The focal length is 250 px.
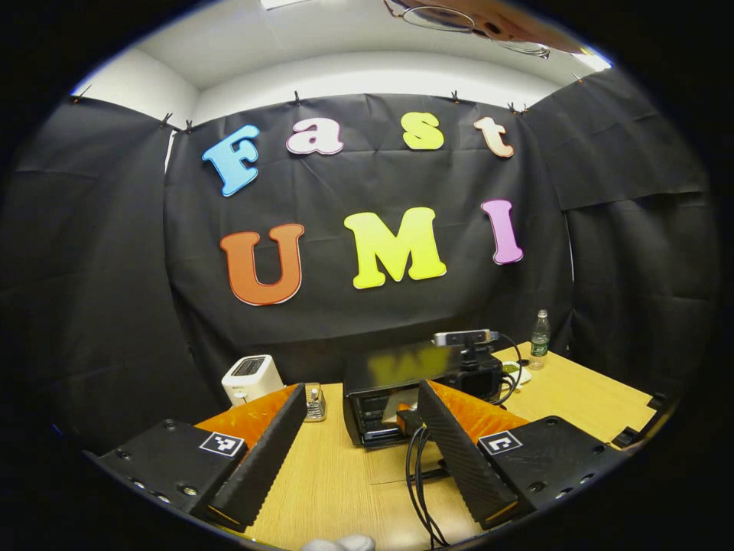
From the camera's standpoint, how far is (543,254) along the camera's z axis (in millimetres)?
915

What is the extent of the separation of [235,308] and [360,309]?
1.471ft

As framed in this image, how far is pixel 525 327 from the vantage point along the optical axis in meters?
0.914

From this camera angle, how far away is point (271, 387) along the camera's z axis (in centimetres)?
58.2

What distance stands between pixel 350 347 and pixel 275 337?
0.267m

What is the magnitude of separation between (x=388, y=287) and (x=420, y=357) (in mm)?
351

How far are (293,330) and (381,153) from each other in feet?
2.703

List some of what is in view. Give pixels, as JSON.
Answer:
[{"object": "worktop", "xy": [337, 474]}]

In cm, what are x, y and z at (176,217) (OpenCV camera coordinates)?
(-77.3, -27.4, 74.2)

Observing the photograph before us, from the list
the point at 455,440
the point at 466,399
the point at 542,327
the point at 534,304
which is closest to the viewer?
the point at 455,440

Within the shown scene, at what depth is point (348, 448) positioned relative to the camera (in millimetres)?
433

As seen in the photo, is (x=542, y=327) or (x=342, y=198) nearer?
(x=542, y=327)

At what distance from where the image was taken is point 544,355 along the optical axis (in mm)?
578

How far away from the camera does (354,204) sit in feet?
2.777

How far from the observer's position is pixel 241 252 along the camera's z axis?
78.5 centimetres

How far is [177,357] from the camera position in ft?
2.142

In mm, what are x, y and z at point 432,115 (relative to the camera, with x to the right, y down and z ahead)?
(307, -853, 879)
